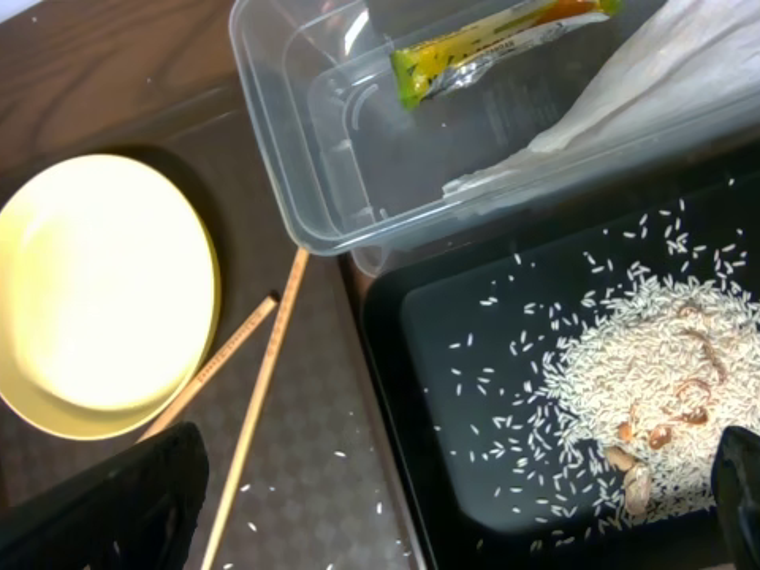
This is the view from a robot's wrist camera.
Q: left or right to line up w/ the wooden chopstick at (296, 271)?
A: Left.
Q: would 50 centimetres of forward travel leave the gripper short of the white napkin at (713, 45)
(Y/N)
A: N.
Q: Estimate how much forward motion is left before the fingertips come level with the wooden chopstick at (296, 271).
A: Approximately 23.0 centimetres.
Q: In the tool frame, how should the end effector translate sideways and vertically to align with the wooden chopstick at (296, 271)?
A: 10.2 centimetres left / 5.9 centimetres down.
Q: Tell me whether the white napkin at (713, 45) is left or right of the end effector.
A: Right.
